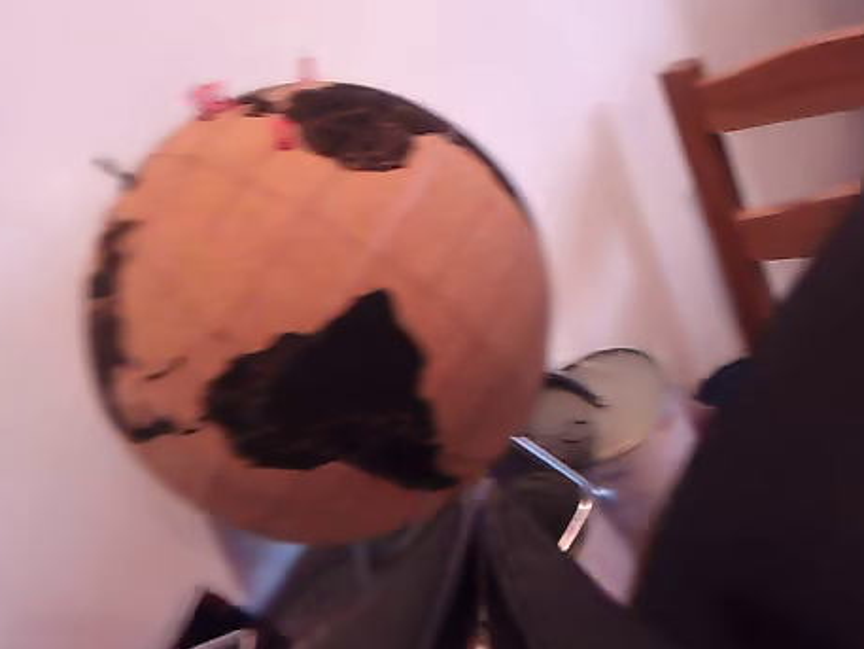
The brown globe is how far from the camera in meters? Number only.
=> 0.373
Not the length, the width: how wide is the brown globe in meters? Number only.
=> 0.228
